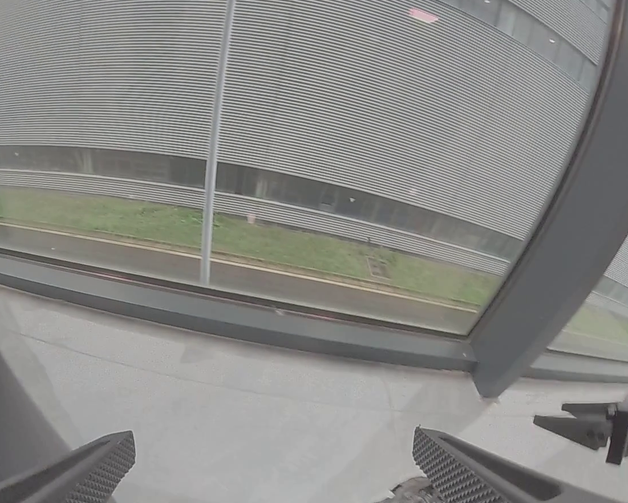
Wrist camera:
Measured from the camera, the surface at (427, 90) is 46 cm away.
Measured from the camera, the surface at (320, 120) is 48 cm away.
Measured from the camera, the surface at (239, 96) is 45 cm away.
